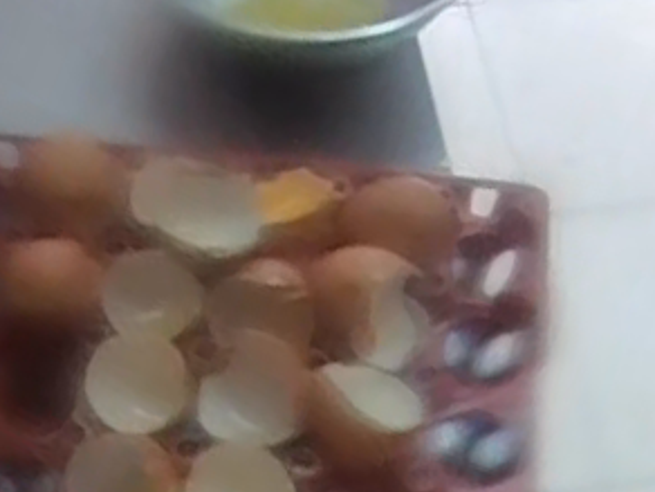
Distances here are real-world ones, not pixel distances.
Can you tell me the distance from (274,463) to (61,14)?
29.8cm

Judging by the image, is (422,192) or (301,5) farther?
(301,5)

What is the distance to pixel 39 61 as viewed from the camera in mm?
684

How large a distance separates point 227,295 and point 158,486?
86 mm

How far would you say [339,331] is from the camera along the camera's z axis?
1.732 ft

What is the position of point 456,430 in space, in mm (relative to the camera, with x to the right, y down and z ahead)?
(55, 79, 556)

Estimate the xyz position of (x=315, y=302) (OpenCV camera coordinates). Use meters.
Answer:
(-0.005, 0.023, 0.528)

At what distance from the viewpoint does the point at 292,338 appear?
52.4cm

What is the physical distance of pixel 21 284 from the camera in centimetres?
54.2

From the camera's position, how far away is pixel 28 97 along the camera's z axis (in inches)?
27.18

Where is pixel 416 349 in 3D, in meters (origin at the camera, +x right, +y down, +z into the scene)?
(0.036, 0.043, 0.540)

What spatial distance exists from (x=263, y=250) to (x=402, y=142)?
0.645ft

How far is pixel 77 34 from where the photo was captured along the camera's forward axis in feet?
2.19

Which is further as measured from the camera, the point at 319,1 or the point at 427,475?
the point at 319,1

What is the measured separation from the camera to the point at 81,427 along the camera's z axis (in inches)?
19.97

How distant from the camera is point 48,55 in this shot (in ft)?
2.23

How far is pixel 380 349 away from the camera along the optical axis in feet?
1.74

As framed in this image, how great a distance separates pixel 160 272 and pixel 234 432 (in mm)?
86

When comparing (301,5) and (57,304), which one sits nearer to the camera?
(57,304)

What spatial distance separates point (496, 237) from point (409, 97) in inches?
4.88

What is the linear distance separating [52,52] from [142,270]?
0.606 feet
